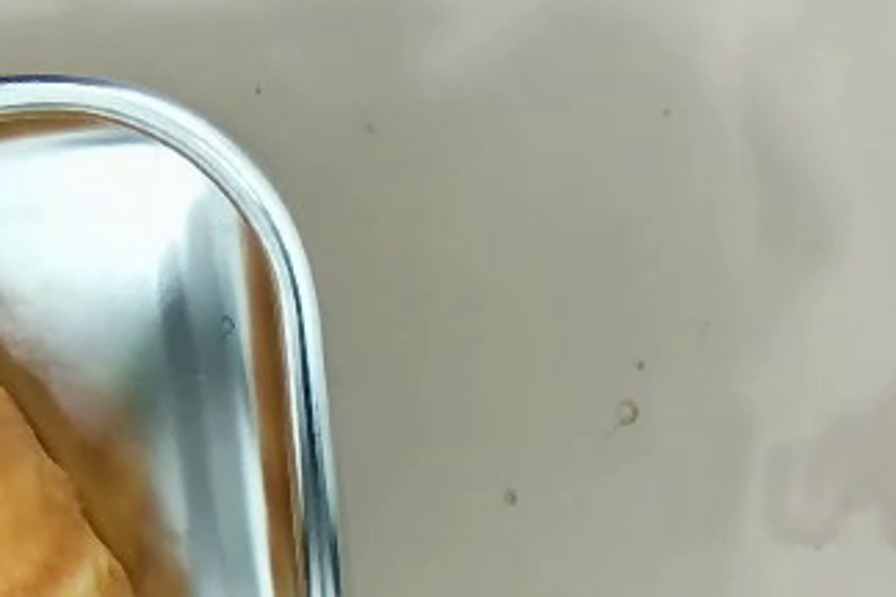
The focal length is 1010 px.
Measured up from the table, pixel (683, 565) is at 0 mm.
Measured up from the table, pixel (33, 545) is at 30 mm.
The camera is 161 mm above the table.
